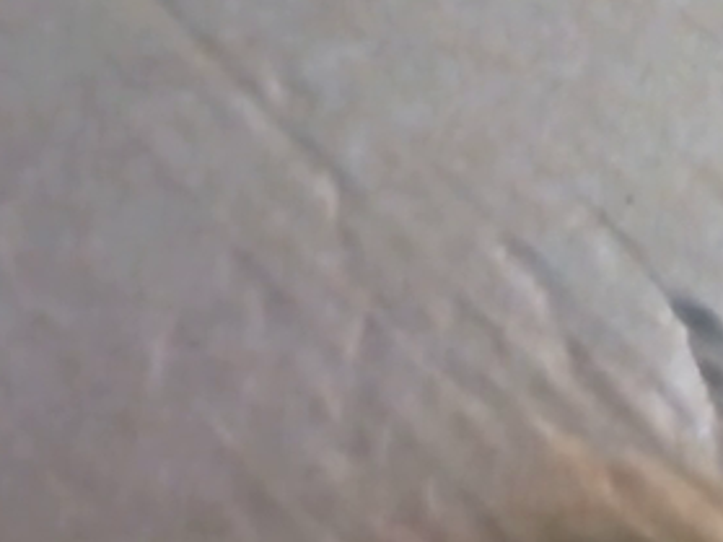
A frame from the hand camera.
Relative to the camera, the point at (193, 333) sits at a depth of 10.5 cm.
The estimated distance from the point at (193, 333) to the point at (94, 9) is 2.6 cm.
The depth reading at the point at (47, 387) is 10.0 cm.
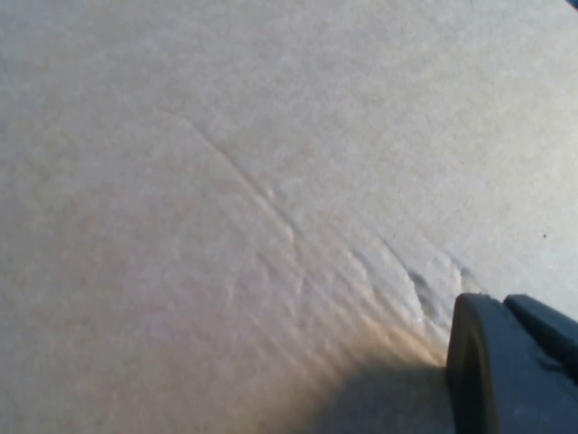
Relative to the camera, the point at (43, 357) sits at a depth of 8.4 cm.
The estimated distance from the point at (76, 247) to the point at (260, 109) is 5.0 cm.
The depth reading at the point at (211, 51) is 12.5 cm.
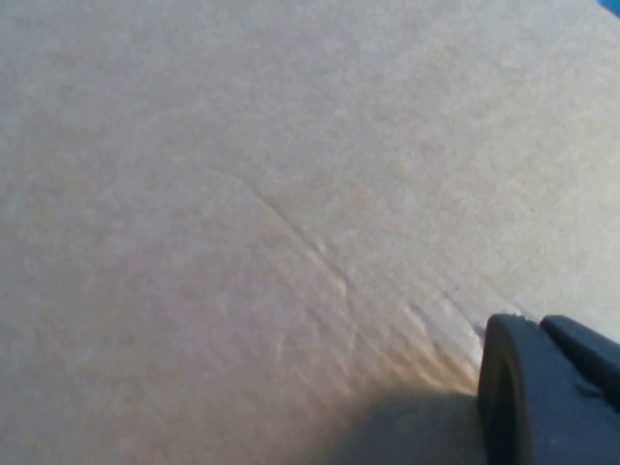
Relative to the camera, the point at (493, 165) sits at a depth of 14.1 cm.
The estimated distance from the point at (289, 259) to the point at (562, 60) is 11.1 cm.
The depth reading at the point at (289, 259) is 11.3 cm.
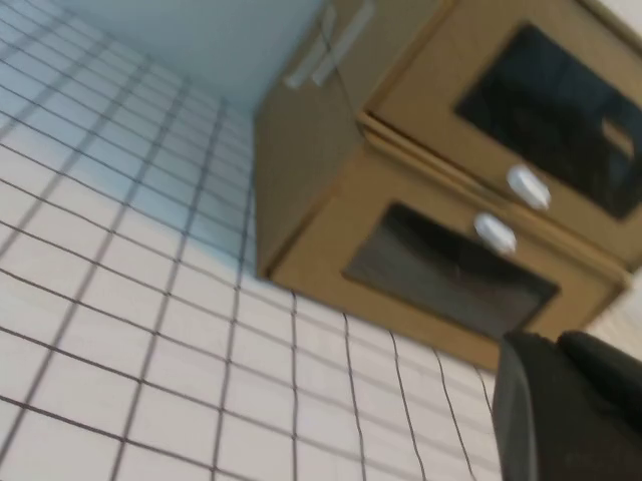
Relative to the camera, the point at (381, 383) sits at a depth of 46.6 cm.
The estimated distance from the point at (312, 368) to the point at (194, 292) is 9.8 cm.
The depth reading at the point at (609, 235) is 52.3 cm.
